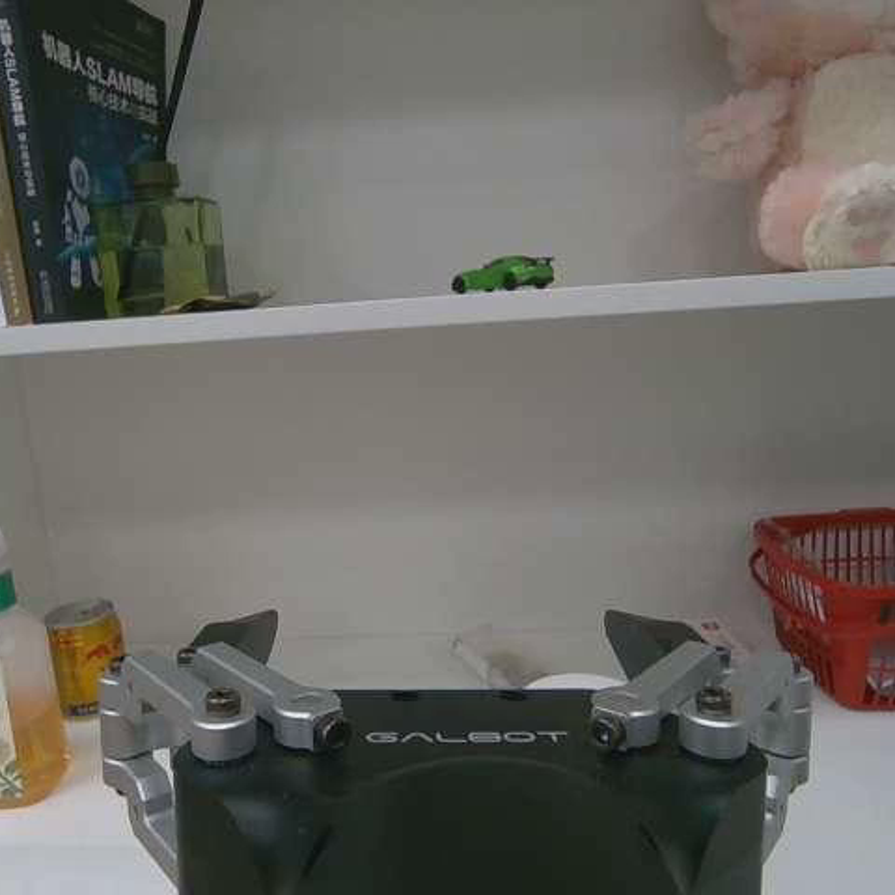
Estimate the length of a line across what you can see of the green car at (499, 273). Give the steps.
Actual span ~ 7.3 cm
Edge pixels: (456, 277), (553, 270)
Span in the image = sqrt((553 - 456)**2 + (277 - 270)**2) = 97 px
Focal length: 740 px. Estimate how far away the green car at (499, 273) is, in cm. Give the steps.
Depth = focal length * actual span / span in the image = 740 * 7.3 / 97 = 55.7 cm
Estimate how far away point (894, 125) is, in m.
0.51
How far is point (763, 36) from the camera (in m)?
0.54
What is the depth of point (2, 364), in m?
0.72
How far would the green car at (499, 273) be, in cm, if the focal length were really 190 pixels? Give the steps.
Depth = focal length * actual span / span in the image = 190 * 7.3 / 97 = 14.3 cm
